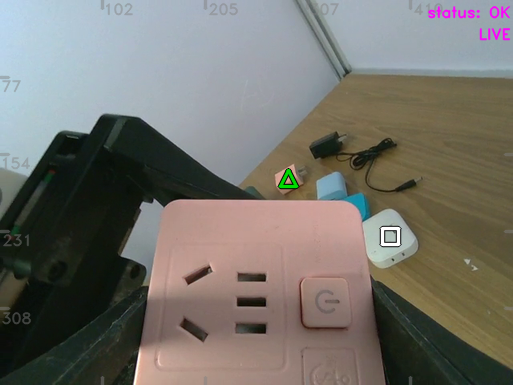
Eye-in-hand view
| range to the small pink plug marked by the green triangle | 21.6 inches |
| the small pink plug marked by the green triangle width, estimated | 1.6 inches |
